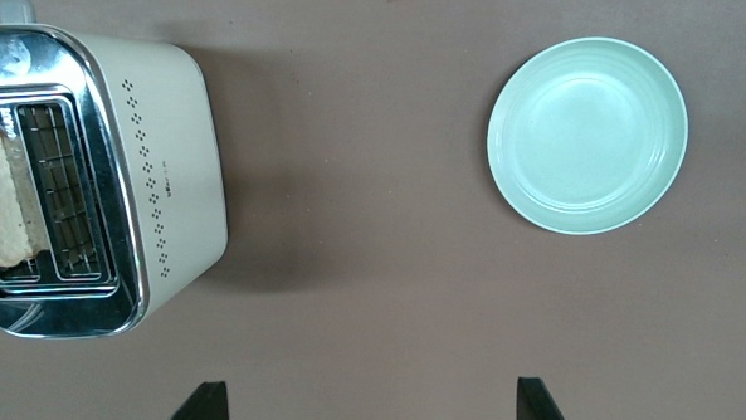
Prompt: Does reaching the toaster near (151, 176) mean moving the hand left or right? Use a full sentence.
Response: To line up with the toaster near (151, 176), the gripper must shift left.

Prompt: How far vertically does the toaster near (151, 176) sit from the gripper's forward line, in the gripper's own frame? Use a full sentence.
Response: In the gripper's frame, the toaster near (151, 176) sits relative to its pointing line, up or down, at 66 millimetres up.

Prompt: how far is the toaster near (151, 176) in front of gripper along the direction its pointing
Use a full sentence.
Response: The fingertips would come level with the toaster near (151, 176) after a forward move of 246 millimetres.

